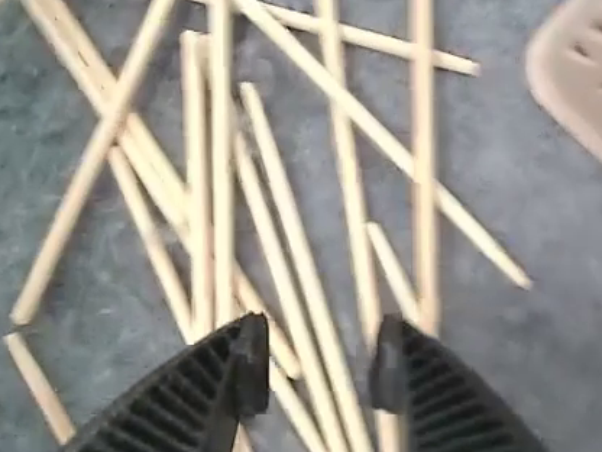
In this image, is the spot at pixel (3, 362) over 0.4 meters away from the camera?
no
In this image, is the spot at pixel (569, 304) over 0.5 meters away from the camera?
no
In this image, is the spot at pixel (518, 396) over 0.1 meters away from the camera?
yes
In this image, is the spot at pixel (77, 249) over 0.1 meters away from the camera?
yes
